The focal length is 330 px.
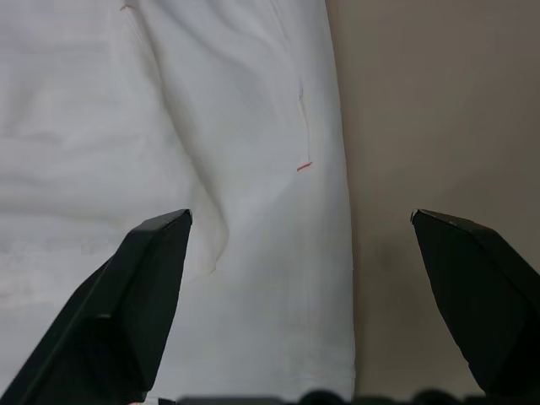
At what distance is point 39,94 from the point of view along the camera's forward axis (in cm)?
20.0

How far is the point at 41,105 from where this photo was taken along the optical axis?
0.647 ft

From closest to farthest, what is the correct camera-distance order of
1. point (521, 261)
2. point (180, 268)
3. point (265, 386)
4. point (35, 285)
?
1. point (521, 261)
2. point (180, 268)
3. point (265, 386)
4. point (35, 285)

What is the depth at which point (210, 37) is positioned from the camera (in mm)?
179

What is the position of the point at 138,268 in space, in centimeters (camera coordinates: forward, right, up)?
(6.6, -2.6, -1.3)

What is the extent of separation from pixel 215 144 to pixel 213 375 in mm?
101

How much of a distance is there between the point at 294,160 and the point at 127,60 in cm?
11.6

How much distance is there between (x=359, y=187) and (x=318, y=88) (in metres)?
0.051

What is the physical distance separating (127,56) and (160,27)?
25 mm

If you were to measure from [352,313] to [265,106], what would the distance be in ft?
0.327

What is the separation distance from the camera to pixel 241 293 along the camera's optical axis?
0.138m

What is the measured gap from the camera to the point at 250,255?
0.141m

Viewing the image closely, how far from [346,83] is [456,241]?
9.8 cm

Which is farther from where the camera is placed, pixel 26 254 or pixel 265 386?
pixel 26 254

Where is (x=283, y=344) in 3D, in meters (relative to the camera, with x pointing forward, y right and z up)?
(0.128, 0.005, -0.054)

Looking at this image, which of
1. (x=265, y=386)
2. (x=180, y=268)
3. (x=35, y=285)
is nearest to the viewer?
(x=180, y=268)

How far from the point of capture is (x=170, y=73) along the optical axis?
17.8cm

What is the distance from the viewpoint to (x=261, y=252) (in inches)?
5.50

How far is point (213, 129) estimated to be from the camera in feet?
0.533

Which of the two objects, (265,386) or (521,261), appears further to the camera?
(265,386)

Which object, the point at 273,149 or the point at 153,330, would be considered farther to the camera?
the point at 273,149

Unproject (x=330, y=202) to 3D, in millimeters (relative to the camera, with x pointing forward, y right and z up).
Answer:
(137, 25, 1)

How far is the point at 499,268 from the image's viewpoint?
66 mm
